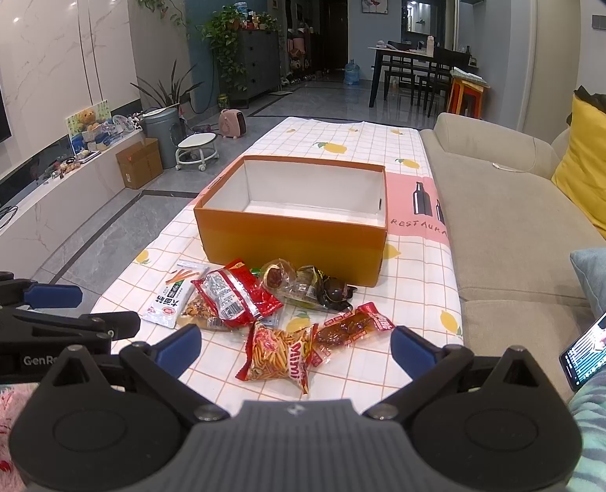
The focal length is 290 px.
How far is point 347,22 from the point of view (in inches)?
171.82

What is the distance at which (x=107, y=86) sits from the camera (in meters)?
1.529

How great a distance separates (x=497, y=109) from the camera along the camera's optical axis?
2.030 meters

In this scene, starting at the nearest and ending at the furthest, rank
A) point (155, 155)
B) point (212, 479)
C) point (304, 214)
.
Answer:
point (212, 479), point (304, 214), point (155, 155)

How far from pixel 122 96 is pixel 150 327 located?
2.115 meters

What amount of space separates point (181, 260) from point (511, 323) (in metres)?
0.596

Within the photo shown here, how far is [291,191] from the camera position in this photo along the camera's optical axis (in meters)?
0.628

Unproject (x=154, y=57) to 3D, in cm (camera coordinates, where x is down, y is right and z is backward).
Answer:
(-159.6, -122.1, -186.6)

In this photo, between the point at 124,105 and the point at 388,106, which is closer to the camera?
the point at 124,105

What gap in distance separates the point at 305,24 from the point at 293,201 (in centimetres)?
593.5

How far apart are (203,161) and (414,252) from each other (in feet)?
5.177

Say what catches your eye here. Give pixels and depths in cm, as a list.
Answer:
- beige fabric sofa (506, 228): 58.8 cm

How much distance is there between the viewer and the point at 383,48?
284.1 centimetres

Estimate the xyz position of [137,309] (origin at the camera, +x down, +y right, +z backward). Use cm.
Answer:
(10.2, -27.2, -42.4)

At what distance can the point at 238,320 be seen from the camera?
382 millimetres

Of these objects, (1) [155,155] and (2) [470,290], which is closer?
(2) [470,290]

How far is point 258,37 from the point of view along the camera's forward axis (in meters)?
2.936

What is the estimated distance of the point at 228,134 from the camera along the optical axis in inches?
88.66
